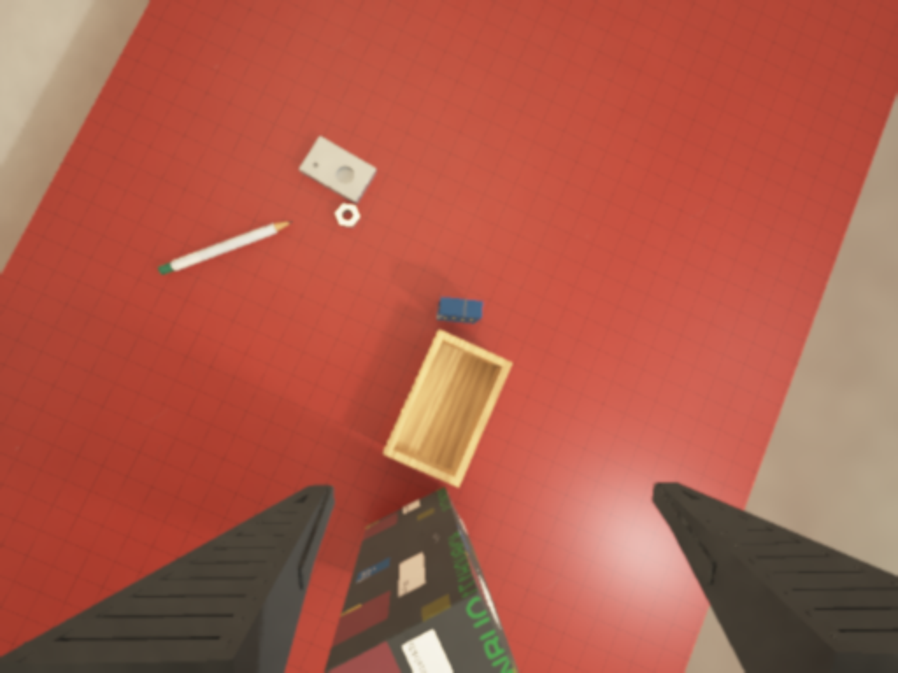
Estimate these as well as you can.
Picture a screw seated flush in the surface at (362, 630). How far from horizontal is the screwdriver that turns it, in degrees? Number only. 0
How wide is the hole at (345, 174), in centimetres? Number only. 2
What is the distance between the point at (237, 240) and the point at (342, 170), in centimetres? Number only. 12
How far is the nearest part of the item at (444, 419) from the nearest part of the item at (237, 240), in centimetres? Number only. 17
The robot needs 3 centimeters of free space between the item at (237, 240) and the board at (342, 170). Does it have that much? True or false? true
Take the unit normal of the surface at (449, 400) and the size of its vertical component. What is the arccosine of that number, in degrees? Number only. 0
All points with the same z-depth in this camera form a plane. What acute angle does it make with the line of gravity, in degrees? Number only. 84
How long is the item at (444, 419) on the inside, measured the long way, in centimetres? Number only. 10
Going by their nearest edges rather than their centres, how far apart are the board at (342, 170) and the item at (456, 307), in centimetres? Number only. 12
